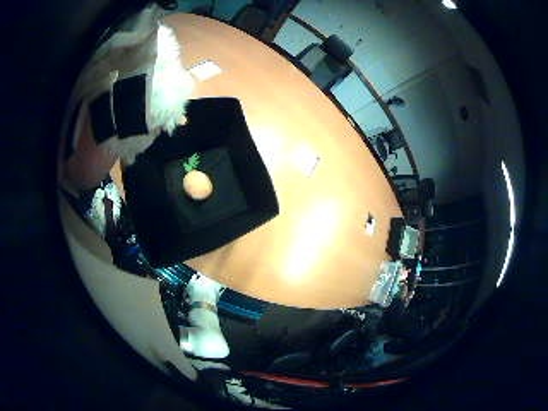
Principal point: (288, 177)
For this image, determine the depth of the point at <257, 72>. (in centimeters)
68.7 centimeters
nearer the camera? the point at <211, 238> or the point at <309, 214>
The point at <211, 238>
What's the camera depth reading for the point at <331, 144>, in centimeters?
84.7 centimeters
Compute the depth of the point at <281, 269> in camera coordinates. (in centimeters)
48.9 centimeters
